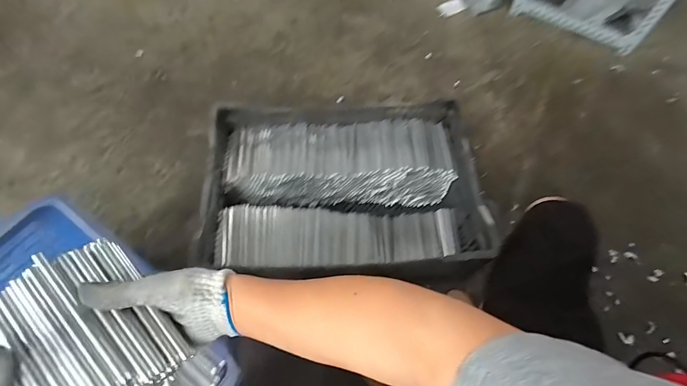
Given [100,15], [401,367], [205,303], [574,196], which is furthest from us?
[100,15]

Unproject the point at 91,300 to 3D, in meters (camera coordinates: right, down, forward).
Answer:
(-0.215, 0.092, 0.299)

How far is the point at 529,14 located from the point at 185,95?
124.5cm

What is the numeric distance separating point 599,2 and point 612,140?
0.559m

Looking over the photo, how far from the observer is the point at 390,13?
1399 millimetres

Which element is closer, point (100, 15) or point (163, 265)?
point (163, 265)

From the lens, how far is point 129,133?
1.085m

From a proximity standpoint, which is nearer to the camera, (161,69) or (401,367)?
(401,367)

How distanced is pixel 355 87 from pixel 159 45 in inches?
29.05

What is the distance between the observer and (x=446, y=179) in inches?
34.34

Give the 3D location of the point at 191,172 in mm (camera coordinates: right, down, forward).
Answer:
(-434, -59, 1001)

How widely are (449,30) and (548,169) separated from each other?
0.609m

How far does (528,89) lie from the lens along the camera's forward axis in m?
1.146

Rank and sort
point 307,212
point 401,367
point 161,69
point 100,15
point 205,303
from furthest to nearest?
point 100,15 > point 161,69 > point 307,212 > point 205,303 > point 401,367

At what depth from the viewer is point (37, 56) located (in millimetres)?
1233

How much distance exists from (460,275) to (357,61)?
783mm

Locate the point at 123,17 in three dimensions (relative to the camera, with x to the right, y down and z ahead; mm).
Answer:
(-868, -691, 1381)

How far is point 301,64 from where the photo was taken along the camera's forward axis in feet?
3.944

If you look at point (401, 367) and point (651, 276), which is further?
point (651, 276)

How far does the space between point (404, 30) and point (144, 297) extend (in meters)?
1.344

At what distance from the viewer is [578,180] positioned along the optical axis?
1.065 metres

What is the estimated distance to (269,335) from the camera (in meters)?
0.316

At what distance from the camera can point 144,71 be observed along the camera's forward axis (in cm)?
121.1
